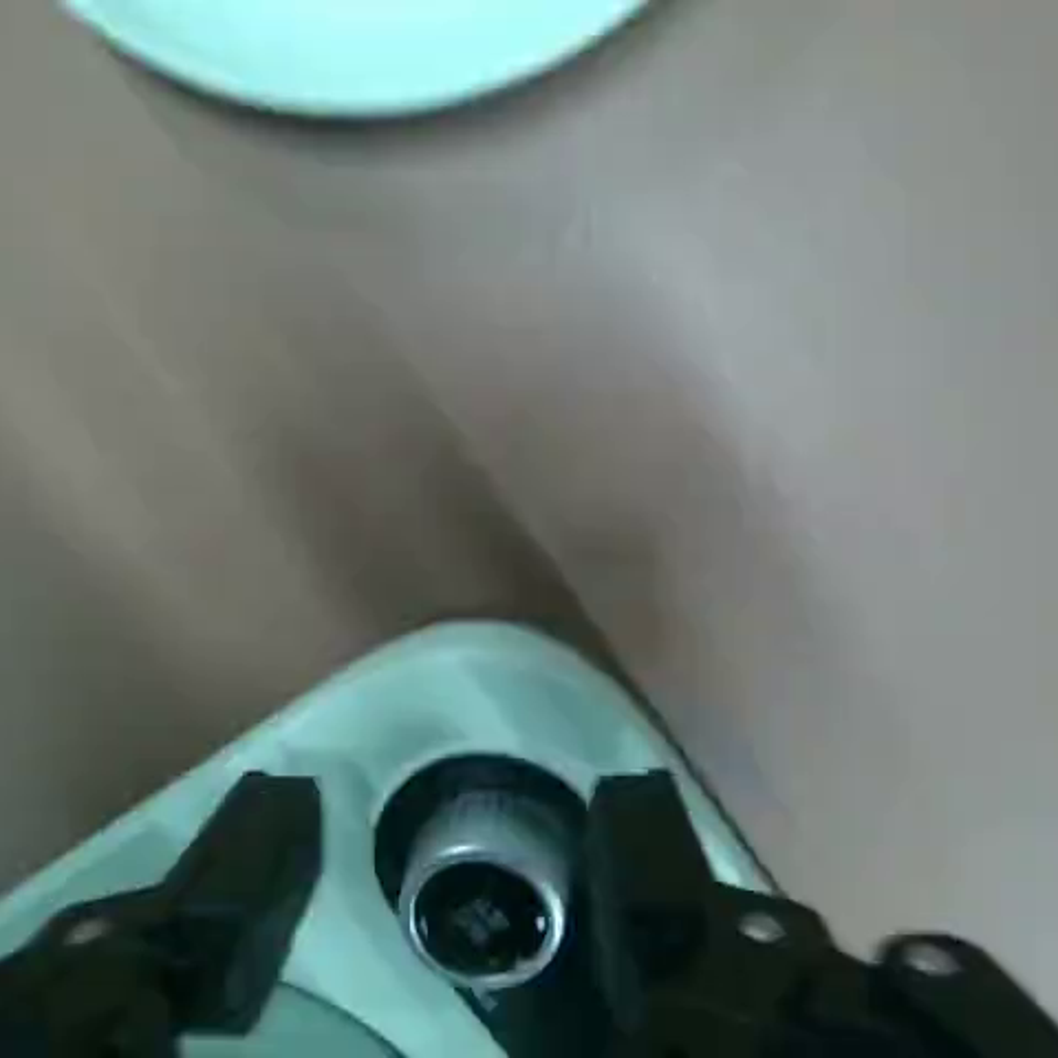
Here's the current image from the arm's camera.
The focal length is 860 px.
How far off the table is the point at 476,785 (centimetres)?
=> Around 5.3 centimetres.
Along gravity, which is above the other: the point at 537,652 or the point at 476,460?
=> The point at 537,652.
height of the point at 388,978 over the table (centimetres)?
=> Around 5.2 centimetres.
